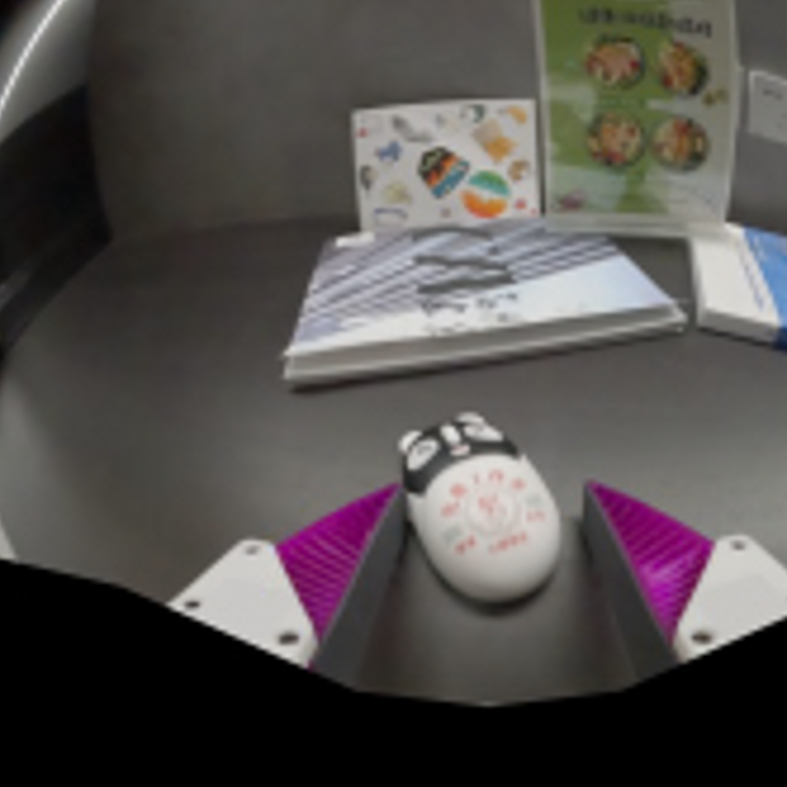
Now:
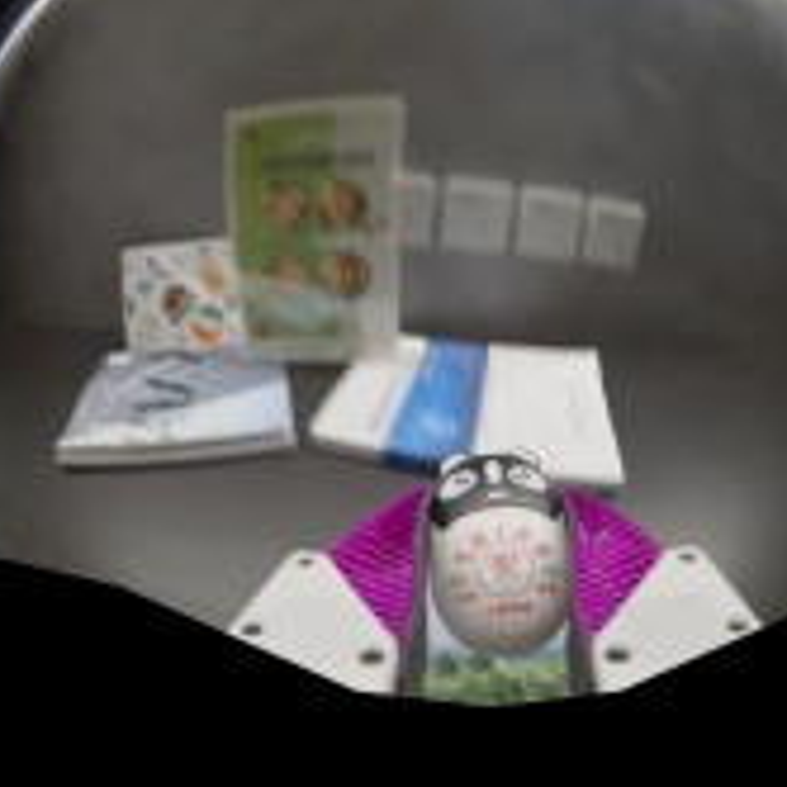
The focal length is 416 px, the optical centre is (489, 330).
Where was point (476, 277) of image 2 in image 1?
[774, 167]
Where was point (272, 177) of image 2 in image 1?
[598, 28]
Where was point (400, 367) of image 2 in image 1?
[738, 249]
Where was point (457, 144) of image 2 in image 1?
[755, 36]
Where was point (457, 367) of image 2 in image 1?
[783, 256]
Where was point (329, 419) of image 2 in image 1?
[711, 295]
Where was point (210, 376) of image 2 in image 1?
[517, 251]
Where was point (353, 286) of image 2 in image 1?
[689, 157]
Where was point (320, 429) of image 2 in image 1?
[709, 304]
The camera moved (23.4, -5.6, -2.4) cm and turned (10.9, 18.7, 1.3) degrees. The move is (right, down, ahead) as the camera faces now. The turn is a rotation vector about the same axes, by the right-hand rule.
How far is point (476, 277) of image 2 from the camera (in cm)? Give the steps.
Match in image 1: (774, 167)
Lens distortion: too large to triangulate
Depth ≈ 58.0 cm
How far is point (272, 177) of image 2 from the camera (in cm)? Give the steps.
Match in image 1: (598, 28)
Lens distortion: too large to triangulate
Depth ≈ 40.5 cm
